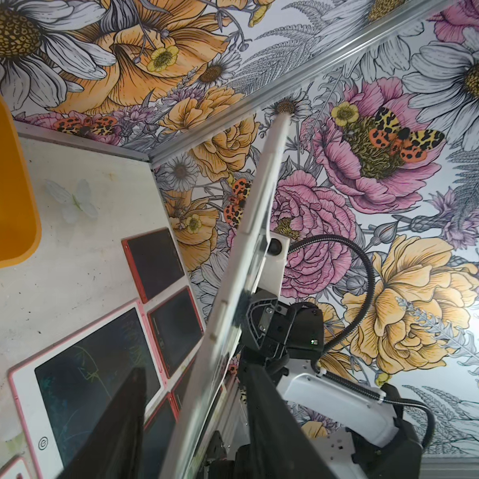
I need to know whether the white-framed tablet at (65, 383) is less than 74 centimetres from the hand's fingertips. (yes/no) -> Yes.
